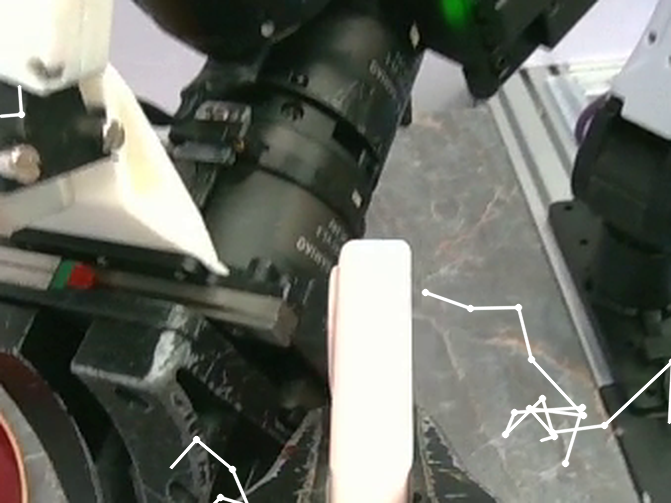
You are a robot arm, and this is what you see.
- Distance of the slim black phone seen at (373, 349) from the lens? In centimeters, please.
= 11.7
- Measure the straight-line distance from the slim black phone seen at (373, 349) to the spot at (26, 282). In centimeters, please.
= 8.7
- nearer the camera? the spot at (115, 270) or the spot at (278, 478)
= spot at (278, 478)
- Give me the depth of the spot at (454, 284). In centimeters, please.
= 55.7
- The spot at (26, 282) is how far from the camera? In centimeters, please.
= 16.7
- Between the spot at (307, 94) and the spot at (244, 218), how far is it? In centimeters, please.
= 3.8
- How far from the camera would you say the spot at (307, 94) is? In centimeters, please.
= 20.4
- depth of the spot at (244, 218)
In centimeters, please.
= 19.0
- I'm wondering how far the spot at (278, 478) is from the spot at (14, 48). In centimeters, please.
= 6.8
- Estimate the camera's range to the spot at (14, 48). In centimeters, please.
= 11.0
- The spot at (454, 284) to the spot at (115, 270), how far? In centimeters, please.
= 41.3
